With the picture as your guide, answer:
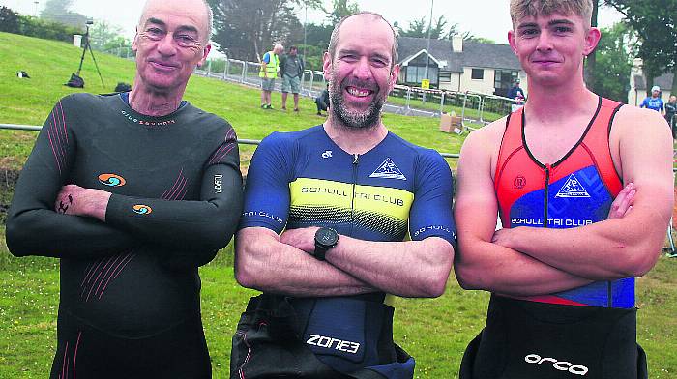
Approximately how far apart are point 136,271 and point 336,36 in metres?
1.51

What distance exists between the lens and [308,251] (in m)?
3.20

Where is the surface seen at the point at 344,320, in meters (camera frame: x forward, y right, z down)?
(3.19, 0.03, 0.59)

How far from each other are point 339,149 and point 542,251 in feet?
3.60

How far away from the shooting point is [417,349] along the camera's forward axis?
7195 millimetres

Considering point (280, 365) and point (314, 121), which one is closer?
point (280, 365)

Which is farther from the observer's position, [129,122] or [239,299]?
[239,299]

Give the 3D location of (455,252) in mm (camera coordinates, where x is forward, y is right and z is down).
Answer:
(3377, 555, 302)

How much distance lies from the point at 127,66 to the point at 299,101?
40.7 feet

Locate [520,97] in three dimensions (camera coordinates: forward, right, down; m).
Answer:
(24.62, 6.33, -3.21)

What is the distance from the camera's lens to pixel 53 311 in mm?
7129

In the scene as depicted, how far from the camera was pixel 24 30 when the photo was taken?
38438mm

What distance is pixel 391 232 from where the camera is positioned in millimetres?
3404

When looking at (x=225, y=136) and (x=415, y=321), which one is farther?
(x=415, y=321)

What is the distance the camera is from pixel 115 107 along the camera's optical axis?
3451 mm

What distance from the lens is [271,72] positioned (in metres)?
21.4

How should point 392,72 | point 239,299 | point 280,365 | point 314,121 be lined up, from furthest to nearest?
point 314,121
point 239,299
point 392,72
point 280,365

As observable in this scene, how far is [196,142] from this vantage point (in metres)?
3.41

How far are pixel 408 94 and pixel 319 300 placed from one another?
88.1 feet

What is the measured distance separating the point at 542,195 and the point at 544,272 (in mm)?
366

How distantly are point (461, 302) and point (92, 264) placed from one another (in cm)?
655

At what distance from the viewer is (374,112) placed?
3.52 m

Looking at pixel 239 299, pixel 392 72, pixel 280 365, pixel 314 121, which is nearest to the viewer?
pixel 280 365
